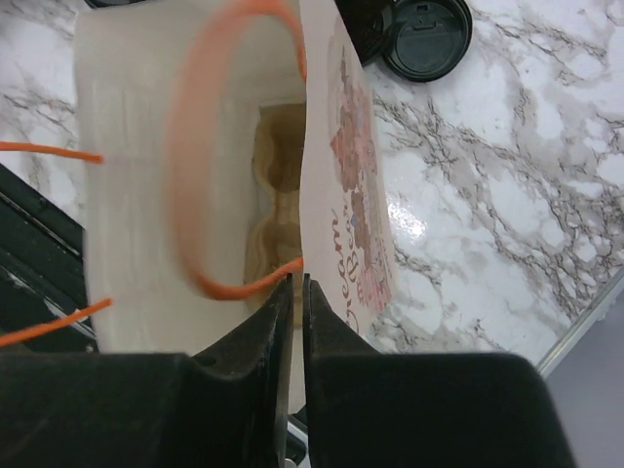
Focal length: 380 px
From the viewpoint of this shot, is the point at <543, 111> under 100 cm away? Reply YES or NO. YES
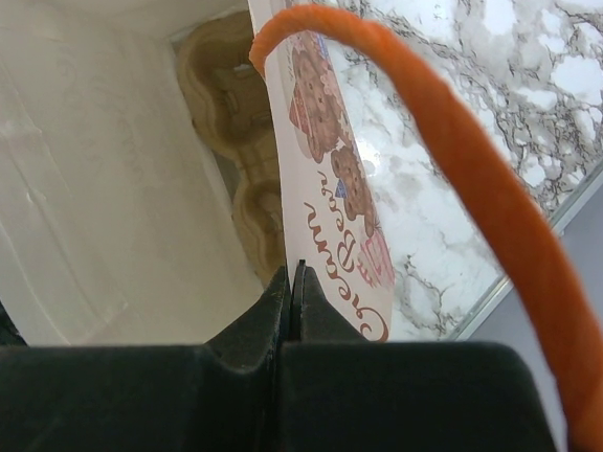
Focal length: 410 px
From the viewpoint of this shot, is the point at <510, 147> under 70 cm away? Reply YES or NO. YES
